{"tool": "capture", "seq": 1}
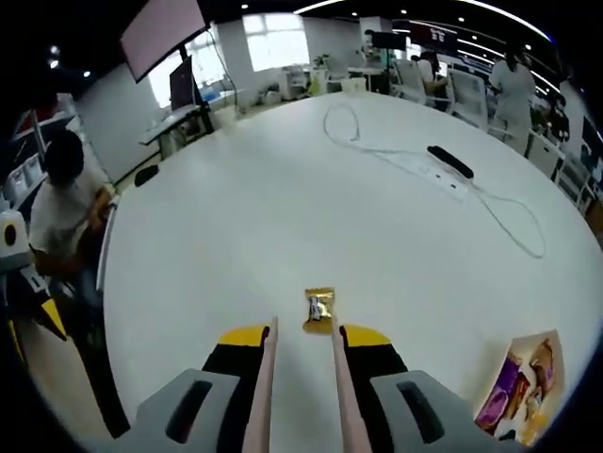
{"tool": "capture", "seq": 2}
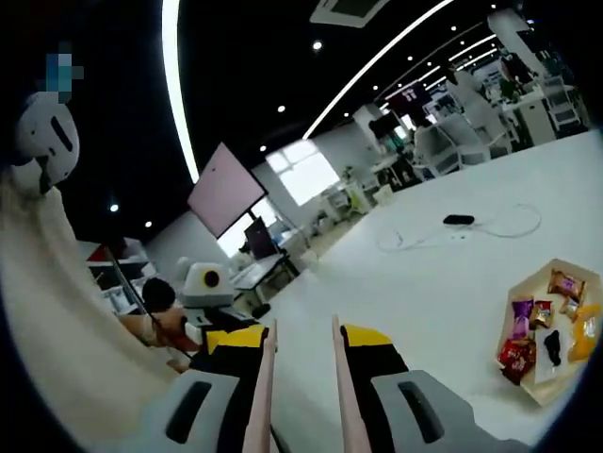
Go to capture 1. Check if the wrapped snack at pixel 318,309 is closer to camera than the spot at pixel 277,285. Yep
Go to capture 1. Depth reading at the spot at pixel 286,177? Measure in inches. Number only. 12.8
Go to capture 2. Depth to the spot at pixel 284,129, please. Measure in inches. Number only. 174.1
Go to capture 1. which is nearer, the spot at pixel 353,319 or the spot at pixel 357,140 spot at pixel 353,319
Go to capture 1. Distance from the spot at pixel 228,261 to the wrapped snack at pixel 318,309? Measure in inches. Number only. 4.8
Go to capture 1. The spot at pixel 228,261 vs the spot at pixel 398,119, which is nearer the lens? spot at pixel 228,261
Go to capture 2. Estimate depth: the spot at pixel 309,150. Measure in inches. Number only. 216.6
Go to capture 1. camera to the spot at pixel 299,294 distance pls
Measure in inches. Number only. 7.5
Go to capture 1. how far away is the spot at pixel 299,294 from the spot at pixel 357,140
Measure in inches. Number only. 14.0
